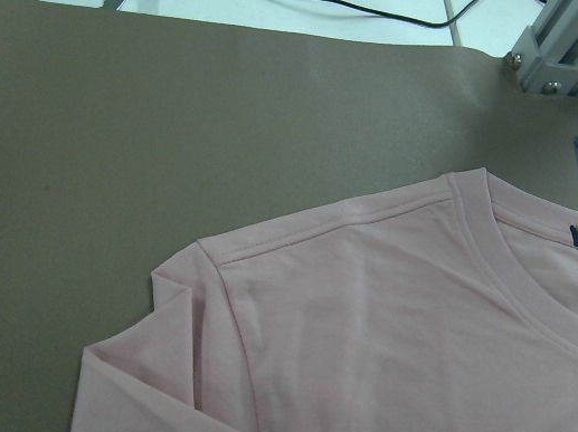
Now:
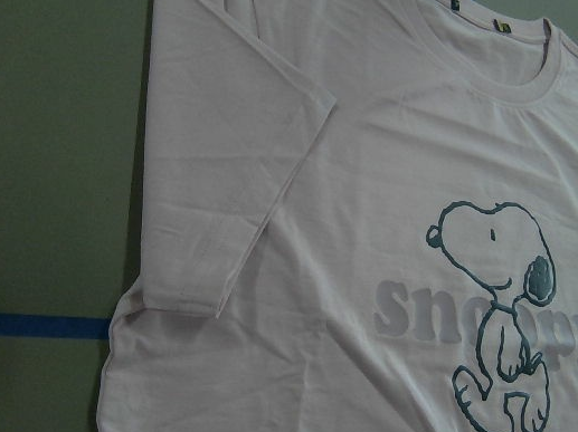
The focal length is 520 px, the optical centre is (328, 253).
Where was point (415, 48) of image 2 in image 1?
[529, 340]
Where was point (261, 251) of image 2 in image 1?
out of view
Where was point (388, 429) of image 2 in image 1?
out of view
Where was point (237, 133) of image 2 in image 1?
out of view
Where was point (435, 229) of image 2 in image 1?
out of view
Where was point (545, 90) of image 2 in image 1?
out of view
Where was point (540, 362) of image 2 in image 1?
out of view
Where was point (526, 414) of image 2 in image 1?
out of view
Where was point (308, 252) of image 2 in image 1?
out of view
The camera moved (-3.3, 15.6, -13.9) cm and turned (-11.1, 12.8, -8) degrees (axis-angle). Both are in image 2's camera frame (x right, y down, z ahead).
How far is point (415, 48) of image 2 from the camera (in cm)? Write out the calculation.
Match in image 1: (529, 340)
Lens distortion: small
With the camera's turn undone = (529, 340) rotated by (11.1, -12.8, 8) degrees = (396, 254)
Shift in y = 254 - 48 = 206 px
Pixels from centre = 254 - 253 = 1 px
Depth = (focal length · move down - pixels from centre · move ahead) / shift = (520 · 15.6 - 1 · (-13.9)) / 206 = (8112 - (-13.9)) / 206 = 8125.9 / 206 = 39.4 cm
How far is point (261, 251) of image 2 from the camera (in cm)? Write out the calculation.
Match in image 1: out of view, so can't triangulate
Depth by eye ≈ 29.6 cm
